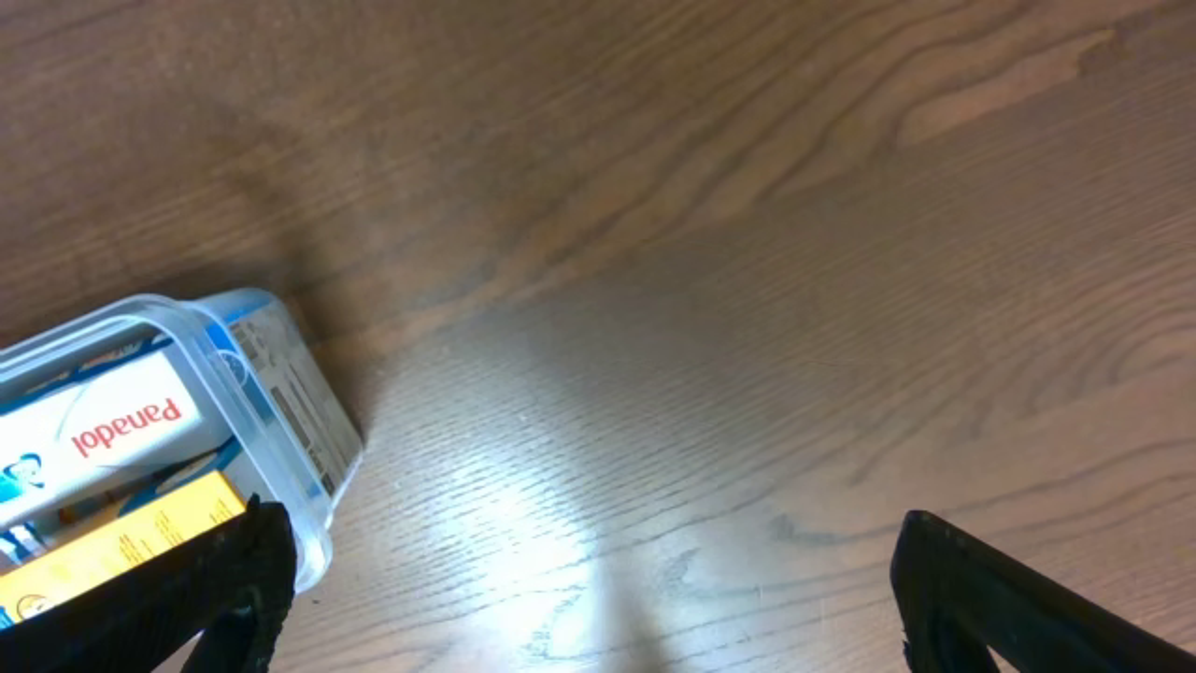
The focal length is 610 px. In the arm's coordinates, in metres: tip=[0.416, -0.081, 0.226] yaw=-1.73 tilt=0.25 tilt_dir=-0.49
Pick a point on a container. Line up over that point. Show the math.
Container: at (243, 361)
Where the gripper would land: (559, 312)
Gap right in the image ≈ -0.133 m
Gap up in the image ≈ -0.009 m
Image right, in the arm's axes = (cos(yaw), sin(yaw)) = (cos(-1.73), sin(-1.73)) = (-0.159, -0.987)
Image up, in the arm's axes = (-sin(yaw), cos(yaw)) = (0.987, -0.159)
Move = gap right × image right + gap up × image up = -0.133 × (-0.159, -0.987) + (-0.009) × (0.987, -0.159) = (0.012, 0.133) m
New position = tip + move = (0.416, -0.081) + (0.012, 0.133) = (0.428, 0.052) m
Length of the move = √(0.012² + 0.133²) = 0.134 m
Lined up to begin with (within 0.02 m)? 0.134 ≥ 0.02, so no
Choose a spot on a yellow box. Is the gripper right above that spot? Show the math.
Yellow box: at (172, 520)
Where the gripper would land: (559, 312)
Gap right in the image ≈ -0.162 m
Gap up in the image ≈ -0.073 m
Image right, in the arm's axes = (cos(yaw), sin(yaw)) = (cos(-1.73), sin(-1.73)) = (-0.159, -0.987)
Image up, in the arm's axes = (-sin(yaw), cos(yaw)) = (0.987, -0.159)
Move = gap right × image right + gap up × image up = -0.162 × (-0.159, -0.987) + (-0.073) × (0.987, -0.159) = (-0.046, 0.172) m
New position = tip + move = (0.416, -0.081) + (-0.046, 0.172) = (0.370, 0.091) m
Length of the move = √((-0.046)² + 0.172²) = 0.178 m
Lined up (within 0.02 m)? 0.178 ≥ 0.02, so no
